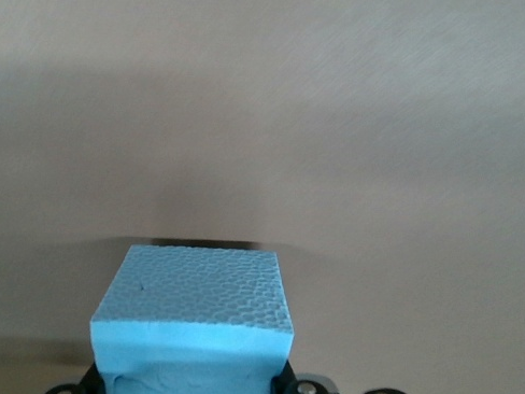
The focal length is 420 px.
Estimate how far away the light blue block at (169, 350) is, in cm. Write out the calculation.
Real size ≈ 5.7 cm
Edges: (94, 350), (288, 350)
Size in the image = 288 - 94 = 194 px
Distance from the camera = focal length * real size / size in the image = 420 * 5.7 / 194 = 12.3 cm
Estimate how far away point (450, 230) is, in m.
0.19
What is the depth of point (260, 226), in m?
0.18
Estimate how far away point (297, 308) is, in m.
0.20
